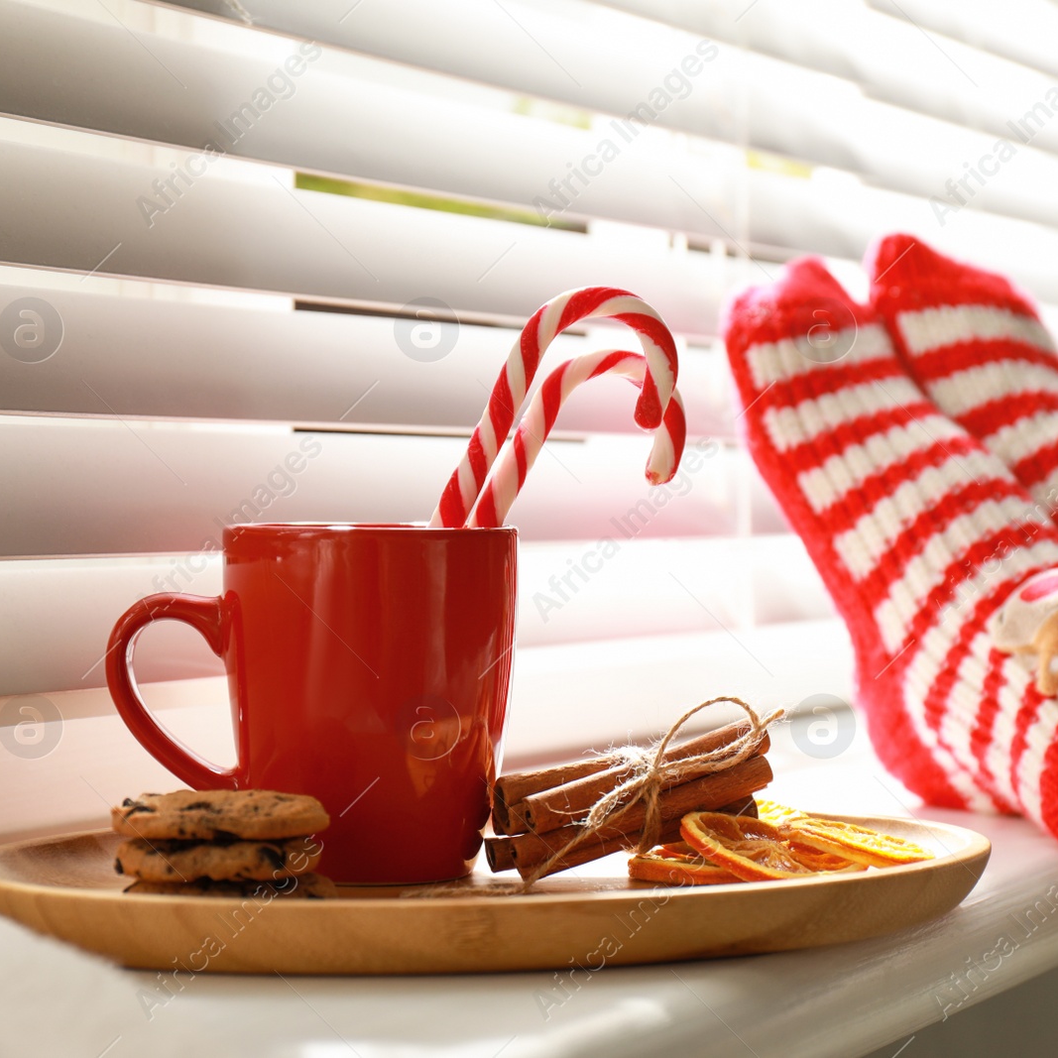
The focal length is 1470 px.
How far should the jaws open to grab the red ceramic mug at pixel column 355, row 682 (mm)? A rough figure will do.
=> Around 89 mm
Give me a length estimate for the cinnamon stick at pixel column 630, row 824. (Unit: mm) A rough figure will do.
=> Around 83 mm
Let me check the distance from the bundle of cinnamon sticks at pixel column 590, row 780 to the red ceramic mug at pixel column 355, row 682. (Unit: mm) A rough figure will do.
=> Around 74 mm
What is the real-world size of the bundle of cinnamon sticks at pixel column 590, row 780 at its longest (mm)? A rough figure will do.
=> Around 81 mm
